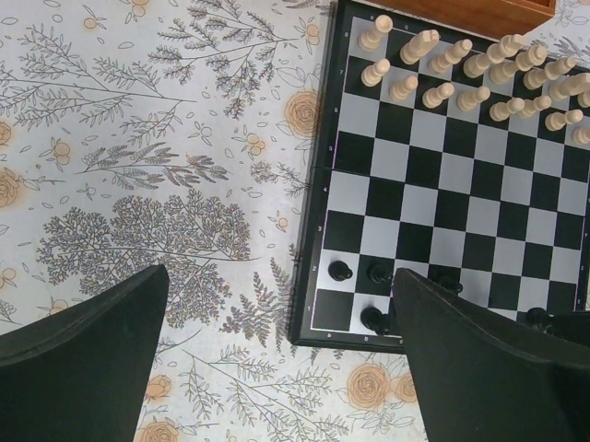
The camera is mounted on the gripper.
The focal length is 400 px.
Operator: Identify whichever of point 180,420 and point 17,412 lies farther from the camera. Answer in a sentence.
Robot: Point 180,420, it's more distant.
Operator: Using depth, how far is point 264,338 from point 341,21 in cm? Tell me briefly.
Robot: 26.5 cm or so.
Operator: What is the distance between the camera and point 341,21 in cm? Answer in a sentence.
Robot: I'd say 32.4 cm.
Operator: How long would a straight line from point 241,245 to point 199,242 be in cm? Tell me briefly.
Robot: About 3.3 cm.
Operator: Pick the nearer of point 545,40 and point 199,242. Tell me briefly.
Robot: point 199,242
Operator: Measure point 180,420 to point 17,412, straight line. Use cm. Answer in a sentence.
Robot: The distance is about 27.1 cm.
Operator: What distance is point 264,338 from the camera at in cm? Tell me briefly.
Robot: Somewhere near 31.8 cm.
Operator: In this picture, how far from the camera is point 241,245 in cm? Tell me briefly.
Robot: Approximately 31.6 cm.
